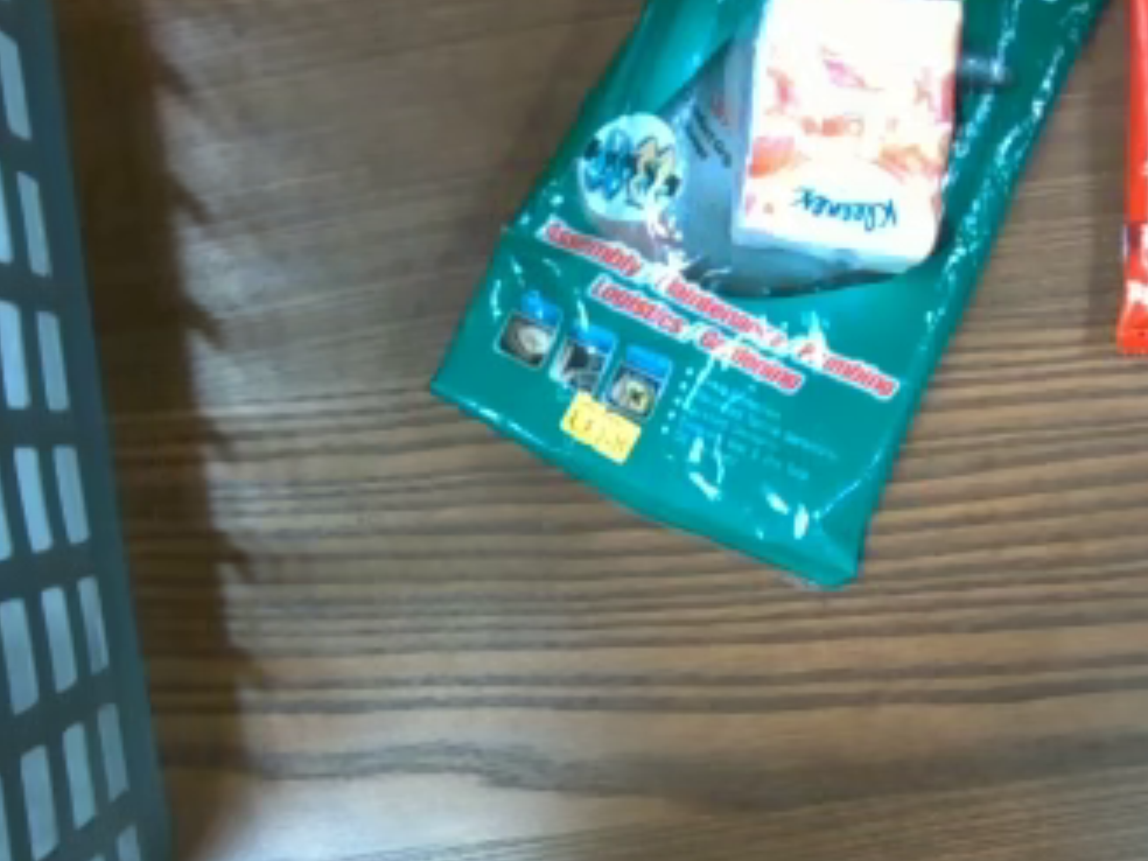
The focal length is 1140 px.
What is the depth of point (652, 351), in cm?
33.1
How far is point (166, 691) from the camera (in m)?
0.363
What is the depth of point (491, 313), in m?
0.327
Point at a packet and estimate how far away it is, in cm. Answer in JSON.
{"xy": [747, 239], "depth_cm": 31.8}
